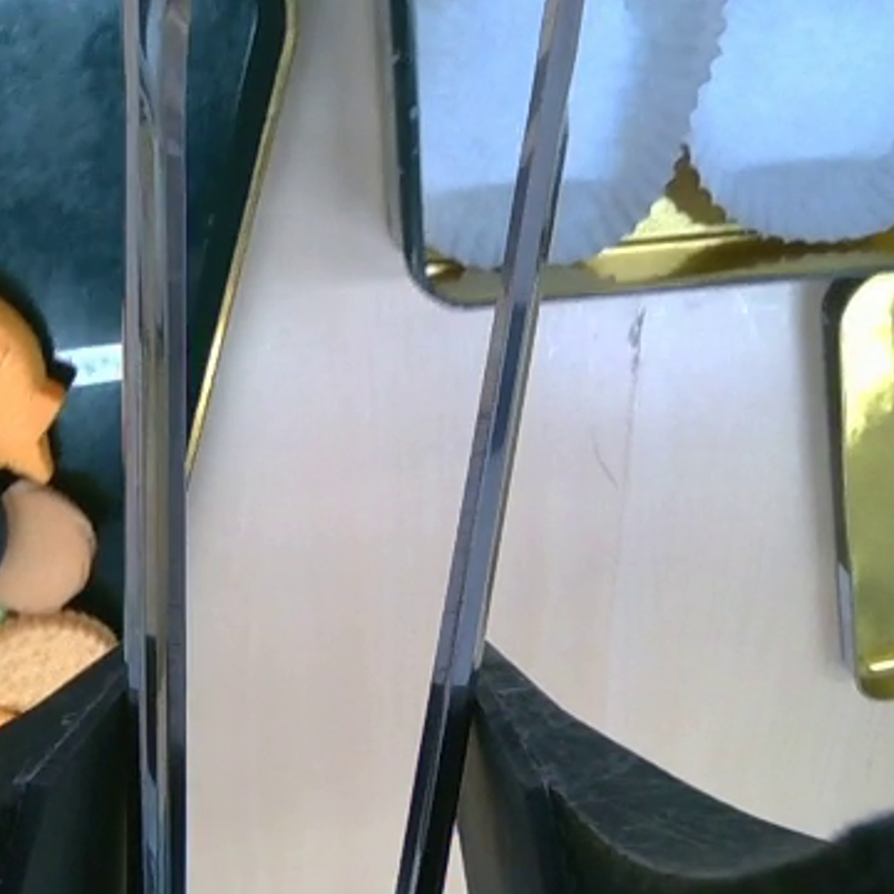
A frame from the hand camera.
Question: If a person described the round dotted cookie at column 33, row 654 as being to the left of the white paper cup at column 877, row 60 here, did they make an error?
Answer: no

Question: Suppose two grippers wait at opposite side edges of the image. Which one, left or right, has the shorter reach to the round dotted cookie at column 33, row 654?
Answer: left

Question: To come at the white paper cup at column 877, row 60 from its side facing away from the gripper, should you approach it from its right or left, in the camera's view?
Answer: right

